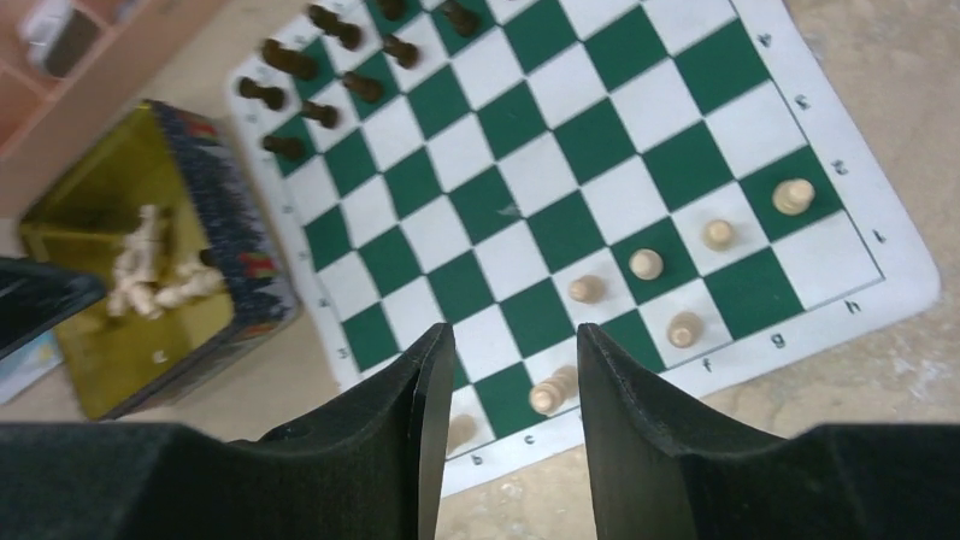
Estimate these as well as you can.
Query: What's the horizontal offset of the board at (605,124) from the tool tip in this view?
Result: 4.8 centimeters to the right
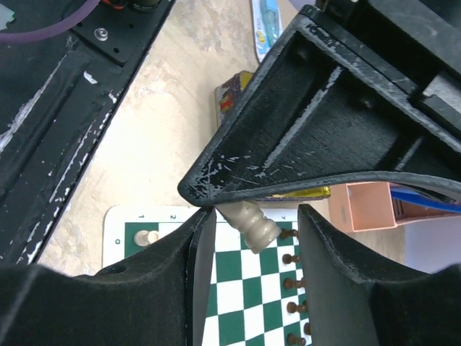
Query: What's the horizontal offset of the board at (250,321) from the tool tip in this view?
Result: 1.0 centimeters to the left
